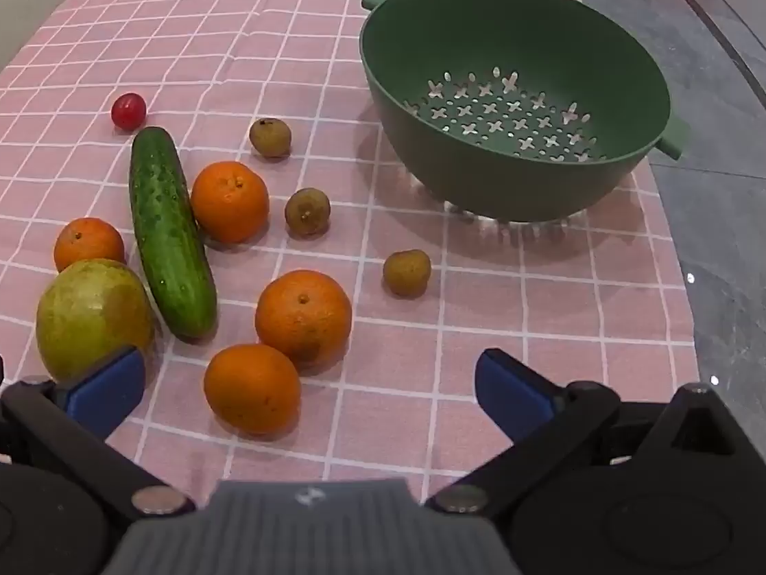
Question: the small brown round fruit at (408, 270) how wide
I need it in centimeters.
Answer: 2.5 centimeters.

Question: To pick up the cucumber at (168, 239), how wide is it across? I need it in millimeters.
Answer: 35 millimeters.

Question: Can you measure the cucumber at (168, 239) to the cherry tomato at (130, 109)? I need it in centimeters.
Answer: 15.5 centimeters.

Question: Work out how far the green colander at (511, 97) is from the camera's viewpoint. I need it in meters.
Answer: 0.374 meters.

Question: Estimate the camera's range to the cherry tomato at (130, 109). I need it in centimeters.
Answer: 37.4 centimeters.

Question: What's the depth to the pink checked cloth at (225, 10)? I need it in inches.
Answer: 19.3 inches.

